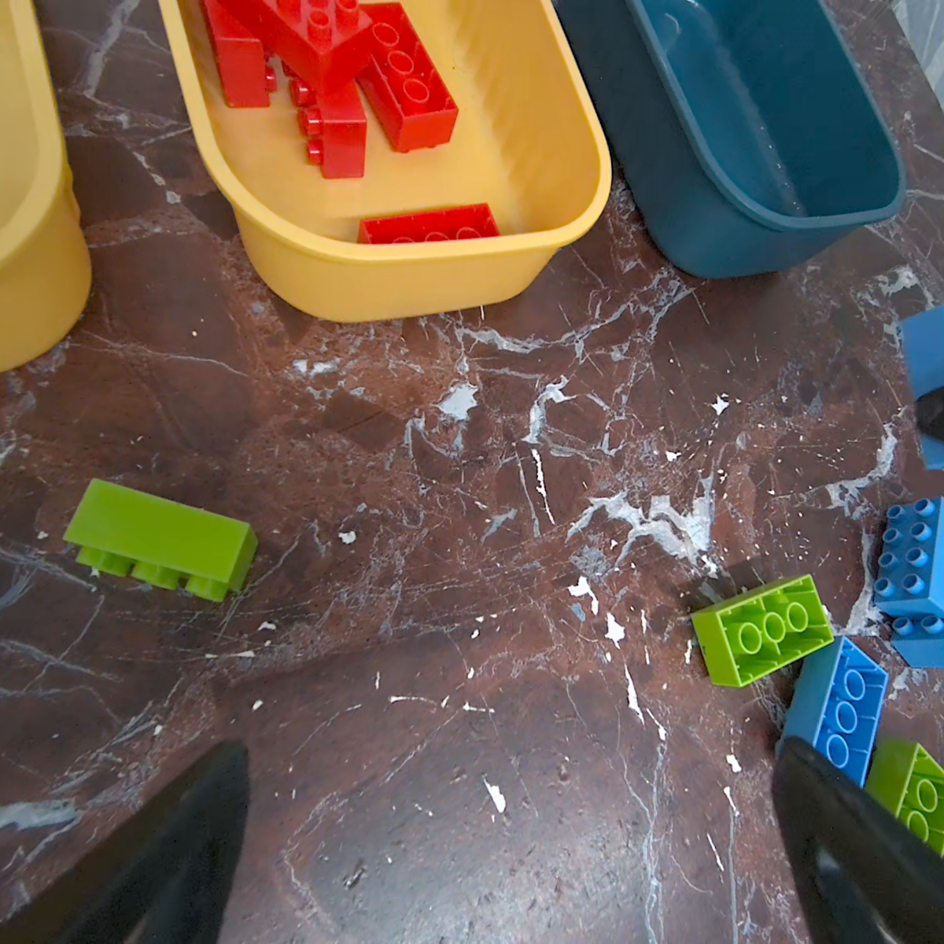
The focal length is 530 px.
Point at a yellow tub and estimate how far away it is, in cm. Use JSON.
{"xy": [521, 159], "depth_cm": 28.3}
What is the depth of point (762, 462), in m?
0.31
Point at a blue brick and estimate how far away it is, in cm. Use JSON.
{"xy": [835, 719], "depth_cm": 25.0}
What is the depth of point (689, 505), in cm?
28.2
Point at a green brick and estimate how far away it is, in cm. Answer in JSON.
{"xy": [908, 781], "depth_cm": 26.0}
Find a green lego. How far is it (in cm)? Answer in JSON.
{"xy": [153, 539], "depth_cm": 16.8}
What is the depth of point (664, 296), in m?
0.32
